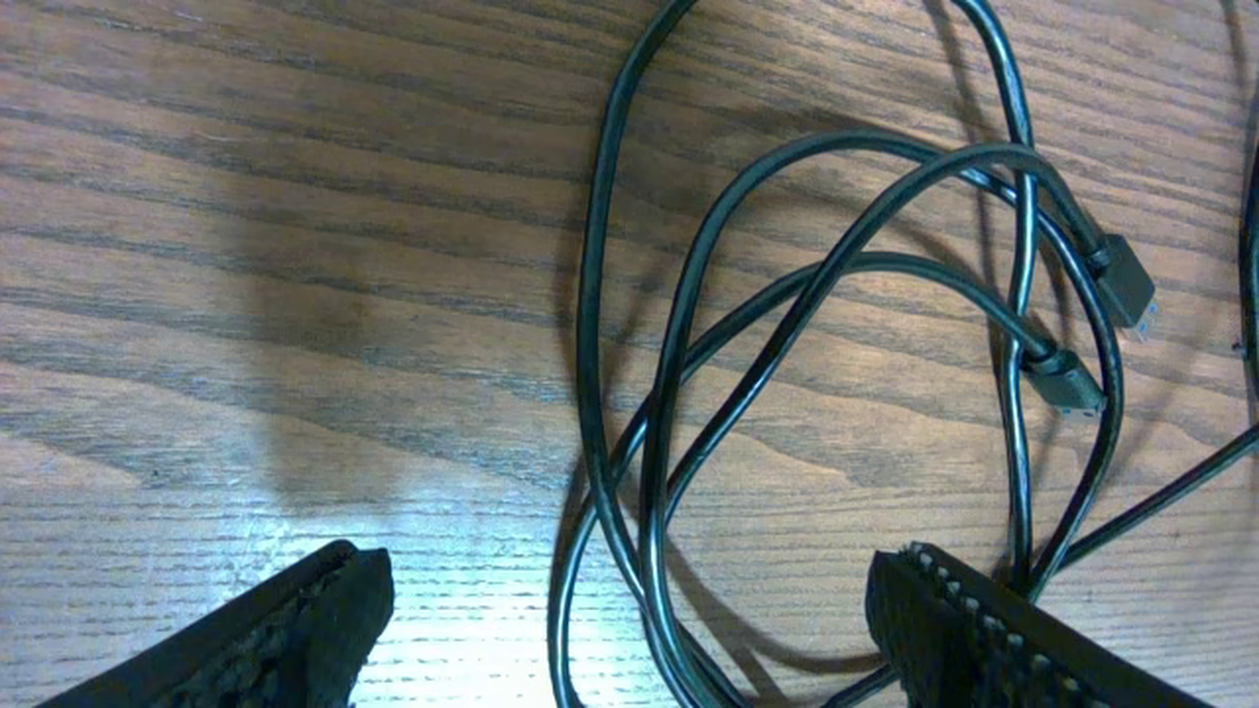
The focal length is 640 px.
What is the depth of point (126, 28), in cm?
11.4
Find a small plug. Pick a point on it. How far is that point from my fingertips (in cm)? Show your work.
Where the fingertips would meet: at (627, 580), depth: about 9.5 cm
Small plug: at (1059, 376), depth: about 17.5 cm
Forward = object depth - fingertip depth = 17.5 - 9.5 = 8.0 cm
Right of the fingertips: about 11.8 cm
Down from the fingertips: about -2.8 cm
Straight-line distance = sqrt(forward^2 + right^2 + down^2) = sqrt(8.0^2 + 11.8^2 + (-2.8)^2) = 14.5 cm
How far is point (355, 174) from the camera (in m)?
0.127
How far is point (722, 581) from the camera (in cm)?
16.3
